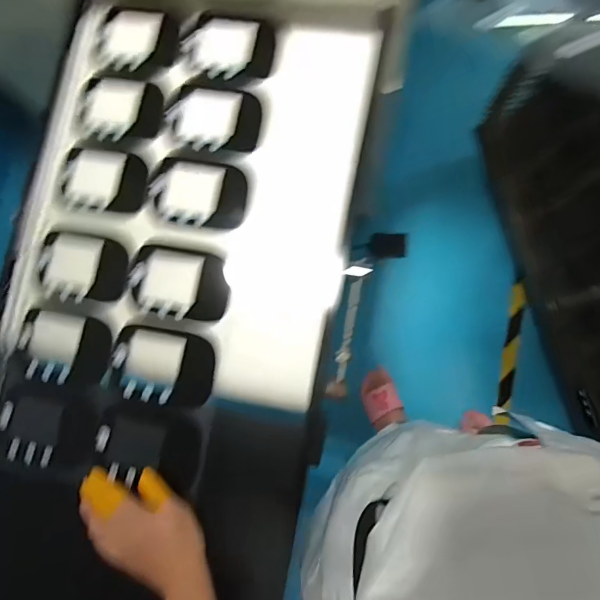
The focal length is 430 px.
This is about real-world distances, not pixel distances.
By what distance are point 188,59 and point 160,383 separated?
432mm

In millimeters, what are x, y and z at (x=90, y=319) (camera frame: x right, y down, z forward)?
(-266, 25, 548)

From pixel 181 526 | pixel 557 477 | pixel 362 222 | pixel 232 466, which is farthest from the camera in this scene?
pixel 362 222

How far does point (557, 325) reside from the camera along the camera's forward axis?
104.5 cm

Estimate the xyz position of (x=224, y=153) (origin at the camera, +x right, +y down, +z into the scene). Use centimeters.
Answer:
(-9.7, -18.8, 55.4)

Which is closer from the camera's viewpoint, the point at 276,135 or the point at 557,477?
the point at 557,477

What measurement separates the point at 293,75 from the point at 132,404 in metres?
0.465

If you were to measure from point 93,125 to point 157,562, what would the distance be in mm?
548

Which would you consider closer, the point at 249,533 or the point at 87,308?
the point at 249,533

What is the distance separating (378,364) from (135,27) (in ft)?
3.172

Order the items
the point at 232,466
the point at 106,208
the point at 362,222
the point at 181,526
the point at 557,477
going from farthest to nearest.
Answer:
the point at 362,222 → the point at 106,208 → the point at 232,466 → the point at 181,526 → the point at 557,477

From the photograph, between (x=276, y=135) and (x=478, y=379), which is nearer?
(x=276, y=135)

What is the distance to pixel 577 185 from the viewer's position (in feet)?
2.765

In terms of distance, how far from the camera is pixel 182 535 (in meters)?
0.463

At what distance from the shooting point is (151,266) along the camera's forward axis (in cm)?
54.2

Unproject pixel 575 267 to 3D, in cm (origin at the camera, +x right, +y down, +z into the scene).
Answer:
(59.5, -7.0, 93.3)

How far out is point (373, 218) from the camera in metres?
1.211

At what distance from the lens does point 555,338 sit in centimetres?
107.0

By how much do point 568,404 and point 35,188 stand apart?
1.252m

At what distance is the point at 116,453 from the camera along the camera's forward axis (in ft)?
1.720

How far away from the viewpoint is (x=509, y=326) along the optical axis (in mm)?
1261

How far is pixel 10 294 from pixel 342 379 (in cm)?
44.9

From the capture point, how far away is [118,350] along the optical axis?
53.5 centimetres
